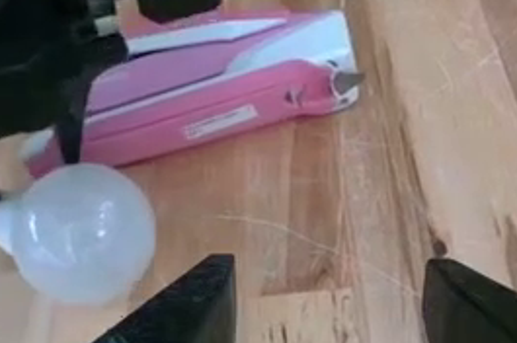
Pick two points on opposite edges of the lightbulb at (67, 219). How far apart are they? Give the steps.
Real size: about 5.7 cm
Edge pixels: (31, 183), (132, 283)
Apparent size = sqrt((132 - 31)^2 + (283 - 183)^2) = 142 px
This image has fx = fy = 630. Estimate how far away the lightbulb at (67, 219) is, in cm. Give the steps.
Depth = focal length * real size / apparent size = 630 * 5.7 / 142 = 25.3 cm
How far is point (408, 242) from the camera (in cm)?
26.6
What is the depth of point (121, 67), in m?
0.328
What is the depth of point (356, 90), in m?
0.308
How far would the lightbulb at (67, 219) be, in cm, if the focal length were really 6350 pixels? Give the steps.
Depth = focal length * real size / apparent size = 6350 * 5.7 / 142 = 254.9 cm
